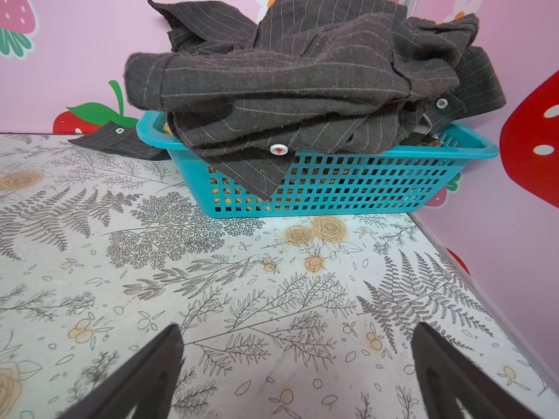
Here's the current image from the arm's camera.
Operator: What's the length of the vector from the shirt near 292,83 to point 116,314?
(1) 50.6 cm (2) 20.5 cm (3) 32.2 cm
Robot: 2
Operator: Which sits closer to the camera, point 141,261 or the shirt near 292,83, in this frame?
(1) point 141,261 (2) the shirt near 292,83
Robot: 2
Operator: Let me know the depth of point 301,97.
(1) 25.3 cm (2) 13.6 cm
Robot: 2
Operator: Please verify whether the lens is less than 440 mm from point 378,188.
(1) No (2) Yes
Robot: 2
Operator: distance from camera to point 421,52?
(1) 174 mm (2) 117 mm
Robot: 1
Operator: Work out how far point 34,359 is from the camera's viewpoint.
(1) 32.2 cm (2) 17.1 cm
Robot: 2
